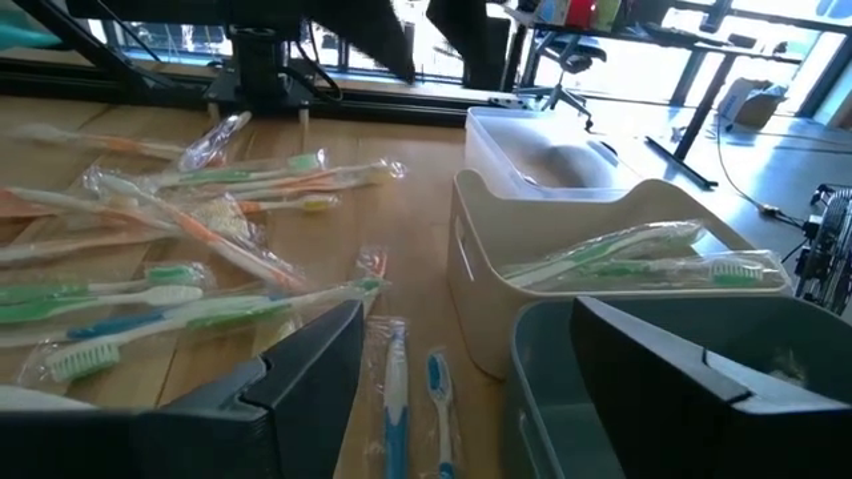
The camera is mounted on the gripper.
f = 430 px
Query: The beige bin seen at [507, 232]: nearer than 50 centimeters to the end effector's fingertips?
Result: Yes.
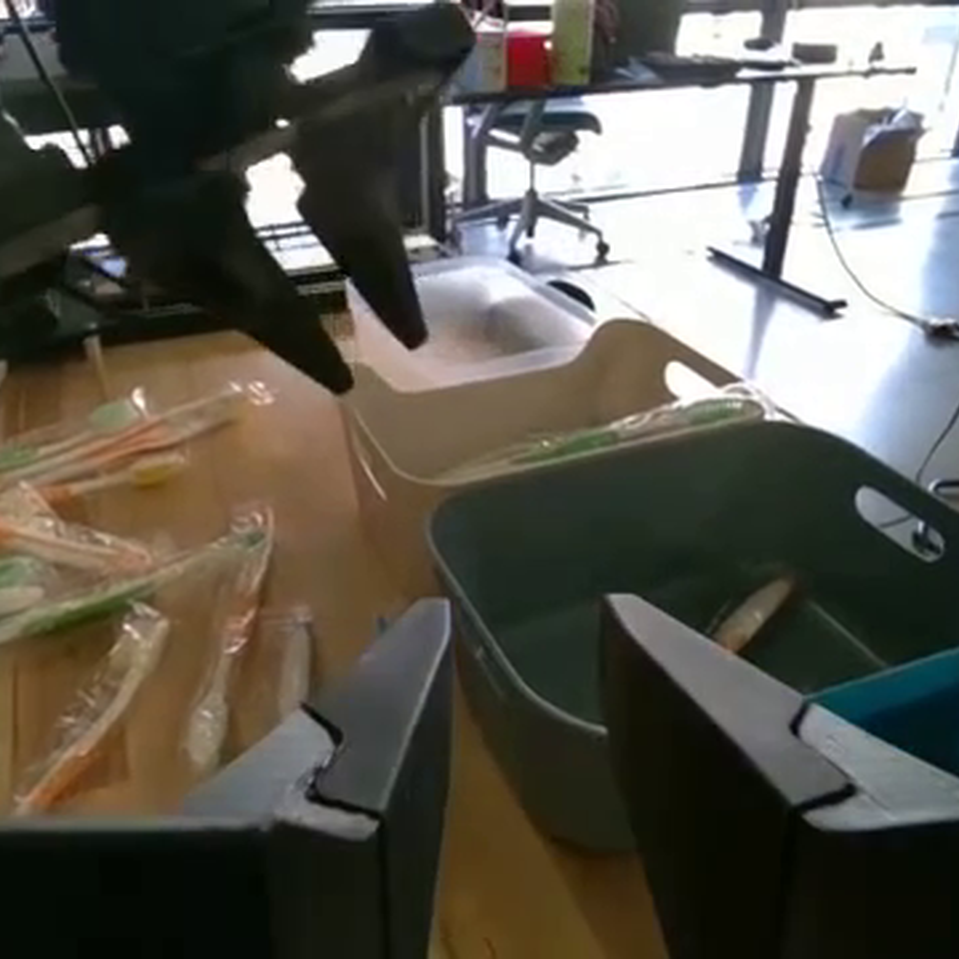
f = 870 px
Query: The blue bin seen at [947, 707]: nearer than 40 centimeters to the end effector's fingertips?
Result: Yes.
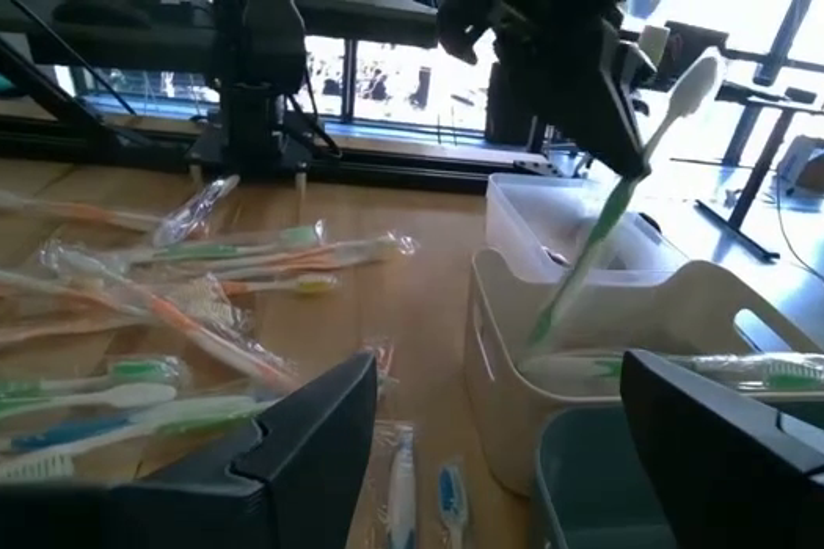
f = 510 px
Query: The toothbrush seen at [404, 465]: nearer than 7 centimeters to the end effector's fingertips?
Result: No.
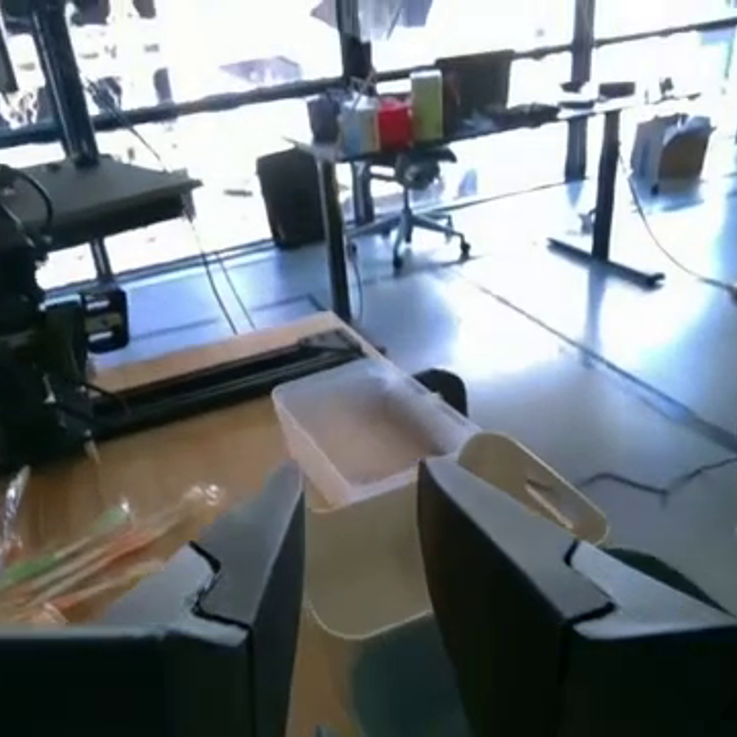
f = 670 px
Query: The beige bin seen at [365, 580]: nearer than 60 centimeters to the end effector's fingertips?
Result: Yes.
